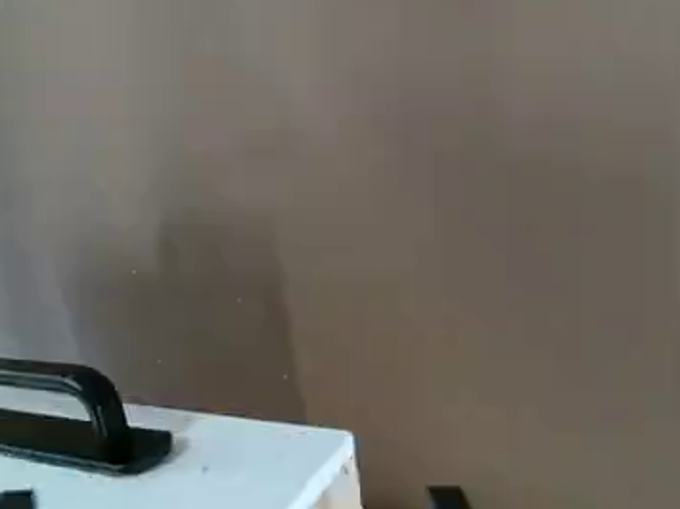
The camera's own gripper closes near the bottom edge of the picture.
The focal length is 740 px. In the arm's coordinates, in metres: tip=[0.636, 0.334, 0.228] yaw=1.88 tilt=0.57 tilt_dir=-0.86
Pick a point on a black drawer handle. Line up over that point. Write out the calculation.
Black drawer handle: at (104, 442)
Where the gripper would land: (509, 221)
Offset right in the image ≈ -0.106 m
Offset up in the image ≈ -0.060 m
Image right, in the arm's axes = (cos(yaw), sin(yaw)) = (cos(1.88), sin(1.88)) = (-0.304, 0.953)
Image up, in the arm's axes = (-sin(yaw), cos(yaw)) = (-0.953, -0.304)
Move = offset right * image right + offset up * image up = -0.106 * (-0.304, 0.953) + (-0.060) * (-0.953, -0.304) = (0.089, -0.083) m
New position = tip + move = (0.636, 0.334) + (0.089, -0.083) = (0.725, 0.251) m
Distance to move = sqrt(0.089^2 + (-0.083)^2) = 0.122 m
Already lined up (within 0.02 m)? 0.122 >= 0.02, so no
